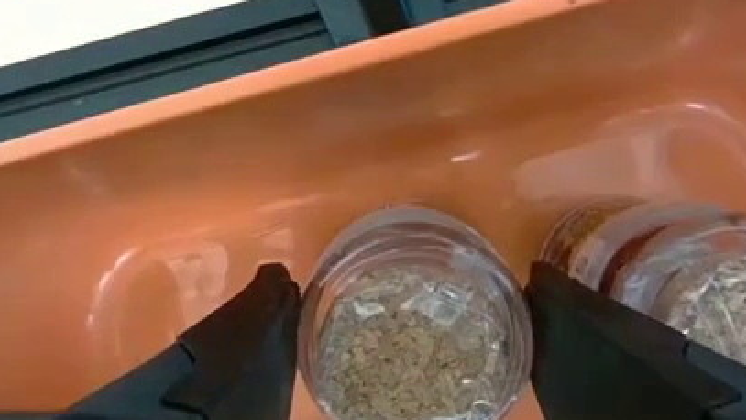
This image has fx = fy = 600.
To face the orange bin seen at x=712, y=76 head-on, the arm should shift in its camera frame up.
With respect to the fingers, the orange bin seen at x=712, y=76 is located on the right.
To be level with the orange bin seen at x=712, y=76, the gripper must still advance 25 mm.
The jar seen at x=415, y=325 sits 21 mm from the gripper's fingertips.
